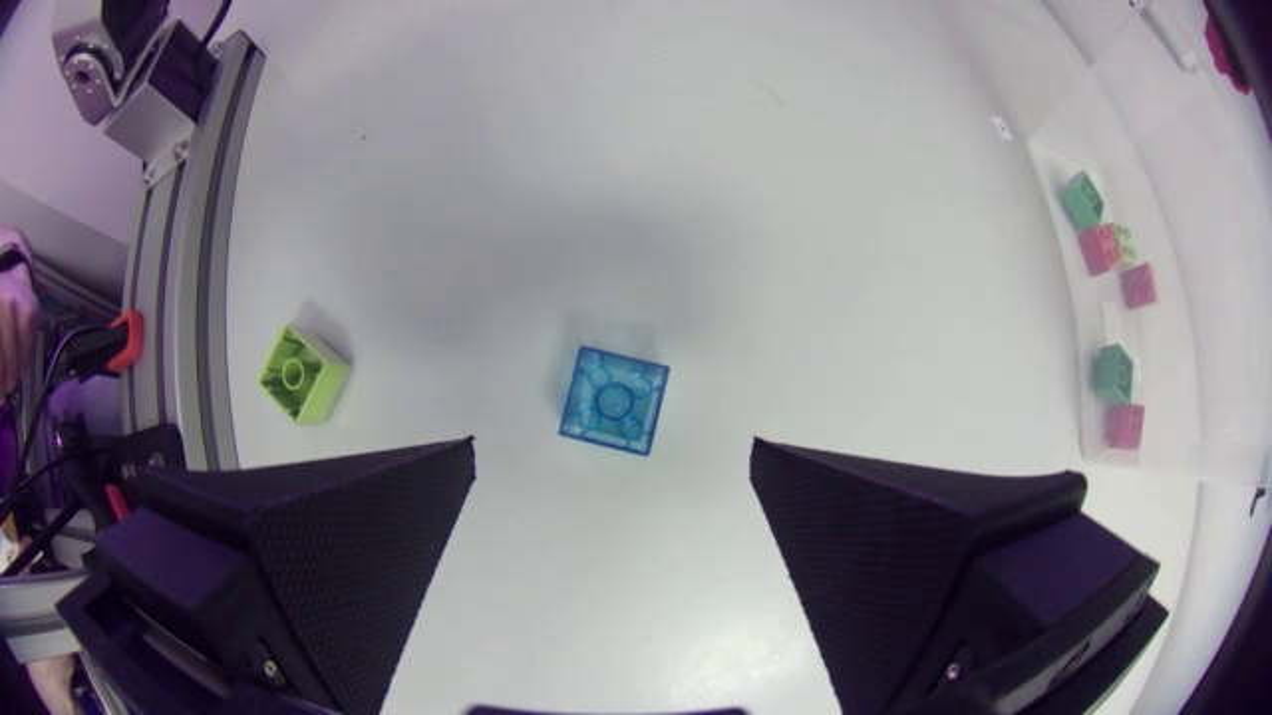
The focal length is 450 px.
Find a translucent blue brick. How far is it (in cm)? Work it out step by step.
Pixel: (621, 384)
Edges: (570, 390), (659, 412)
Apparent span = √((659 - 570)² + (412 - 390)²) = 92 px
Physical span ≈ 3.1 cm
Distance from the camera = focal length × physical span / apparent span = 450 × 3.1 / 92 = 15.2 cm
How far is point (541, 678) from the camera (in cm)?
15.1
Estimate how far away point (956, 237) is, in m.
0.19
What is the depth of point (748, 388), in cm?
17.4
